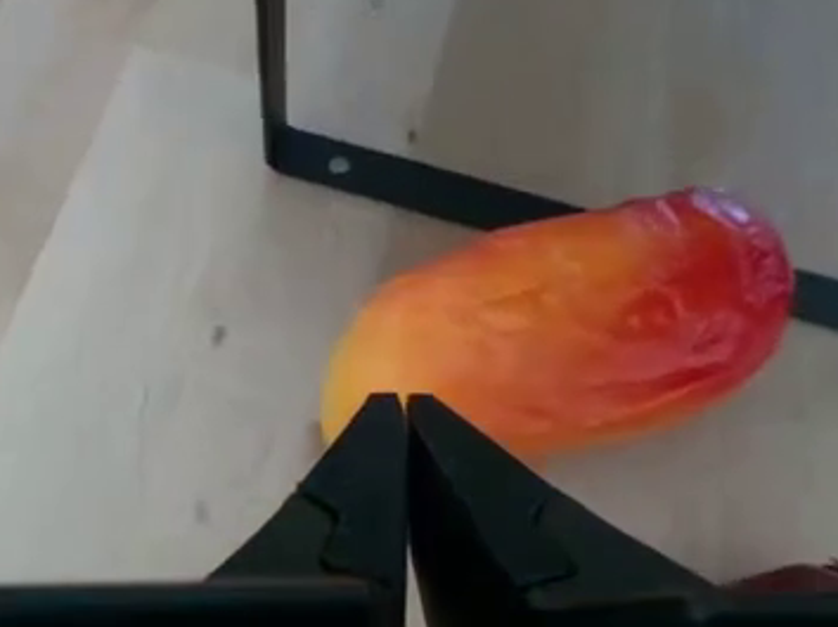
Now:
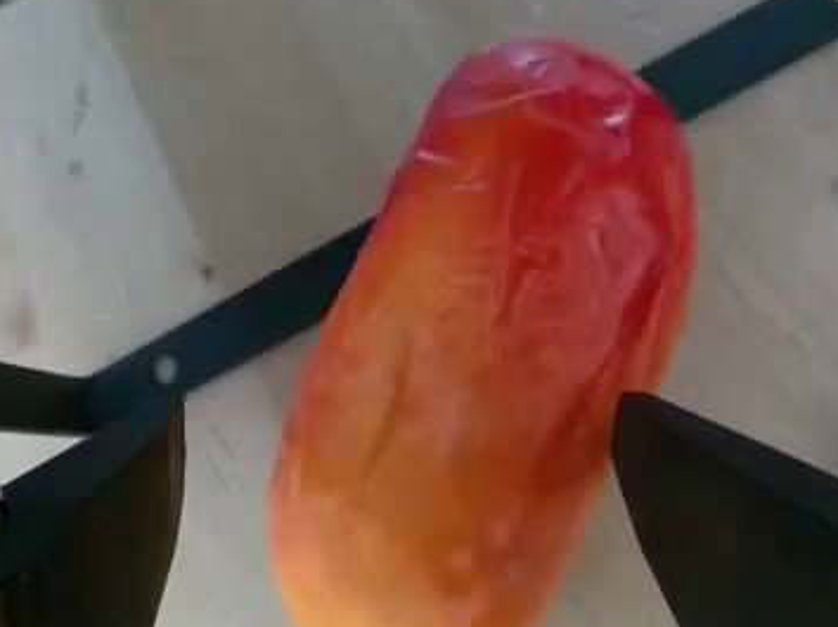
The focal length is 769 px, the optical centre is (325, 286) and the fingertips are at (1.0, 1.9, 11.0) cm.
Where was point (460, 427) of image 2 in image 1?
[553, 336]
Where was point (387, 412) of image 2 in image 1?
[522, 292]
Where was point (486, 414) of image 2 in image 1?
[572, 344]
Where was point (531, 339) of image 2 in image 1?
[627, 336]
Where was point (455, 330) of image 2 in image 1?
[598, 295]
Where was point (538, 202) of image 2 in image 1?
[697, 279]
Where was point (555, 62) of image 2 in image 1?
[762, 231]
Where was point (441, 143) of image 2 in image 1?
[678, 209]
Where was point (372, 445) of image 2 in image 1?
[498, 299]
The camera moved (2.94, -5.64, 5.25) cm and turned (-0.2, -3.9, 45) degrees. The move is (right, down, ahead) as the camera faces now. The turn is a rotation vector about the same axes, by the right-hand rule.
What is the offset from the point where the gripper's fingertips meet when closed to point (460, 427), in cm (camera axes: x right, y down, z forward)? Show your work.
In image 1: (553, 336)
Lens distortion: small
Corrected for the turn = (553, 336) rotated by (0.2, 3.9, -45) degrees = (573, 135)
Parallax in y = 135 - 427 = -292 px
Pixels from centre = 135 - 286 = -151 px
Depth = (focal length × move down - pixels from centre × move ahead) / parallax = (769 × (-5.64) - (-151) × 5.25) / (-292) = (-4337.16 - (-792.75)) / (-292) = -3544.41 / (-292) = 12.1 cm
Right of the camera = (x - centre x) × depth / focal length = (460 - 325) × 12.1 / 769 = 2.1 cm
Down from the camera = (y - centre y) × depth / focal length = (427 - 286) × 12.1 / 769 = 2.2 cm
From the fingertips = (right, down, depth) - fingertips = (2.1, 2.2, 12.1) - (1.0, 1.9, 11.0) = (1.1, 0.3, 1.1) cm
Between the fingers? maybe
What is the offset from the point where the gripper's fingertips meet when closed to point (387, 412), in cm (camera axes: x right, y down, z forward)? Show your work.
In image 1: (522, 292)
Lens distortion: small
Corrected for the turn = (522, 292) rotated by (0.2, 3.9, -45) degrees = (518, 126)
Parallax in y = 126 - 412 = -286 px
Pixels from centre = 126 - 286 = -160 px
Depth = (focal length × move down - pixels from centre × move ahead) / parallax = (769 × (-5.64) - (-160) × 5.25) / (-286) = (-4337.16 - (-840)) / (-286) = -3497.16 / (-286) = 12.2 cm
Right of the camera = (x - centre x) × depth / focal length = (387 - 325) × 12.2 / 769 = 1.0 cm
Down from the camera = (y - centre y) × depth / focal length = (412 - 286) × 12.2 / 769 = 2.0 cm
From the fingertips = (right, down, depth) - fingertips = (1.0, 2.0, 12.2) - (1.0, 1.9, 11.0) = (0.0, 0.1, 1.2) cm
Between the fingers? maybe
